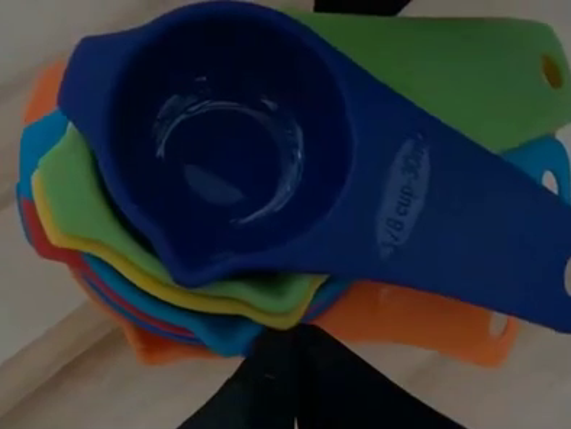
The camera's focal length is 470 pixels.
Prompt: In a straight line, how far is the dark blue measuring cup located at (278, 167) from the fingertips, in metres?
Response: 0.041

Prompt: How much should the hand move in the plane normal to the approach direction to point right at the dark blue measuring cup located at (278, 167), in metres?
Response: left 0.005 and up 0.041

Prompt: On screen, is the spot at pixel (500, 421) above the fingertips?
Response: no

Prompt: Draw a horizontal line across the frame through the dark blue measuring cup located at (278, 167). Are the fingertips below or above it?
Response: below

